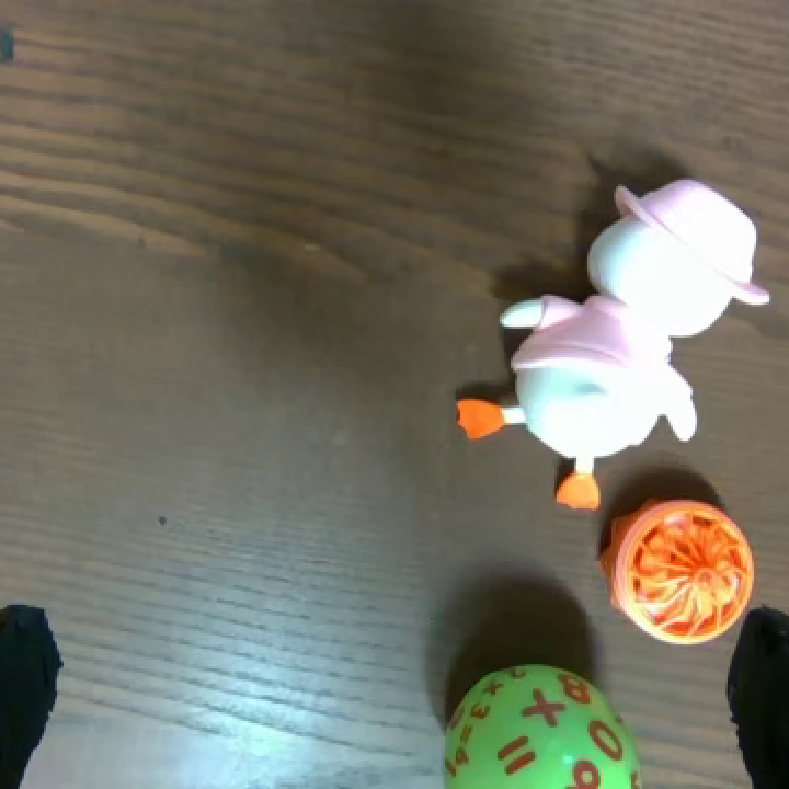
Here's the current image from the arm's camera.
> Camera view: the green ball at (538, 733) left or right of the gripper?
right
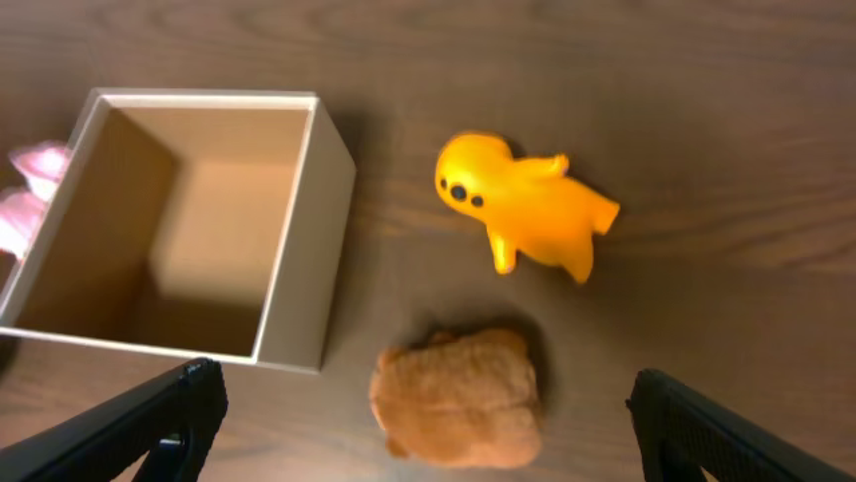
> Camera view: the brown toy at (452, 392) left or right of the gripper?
right
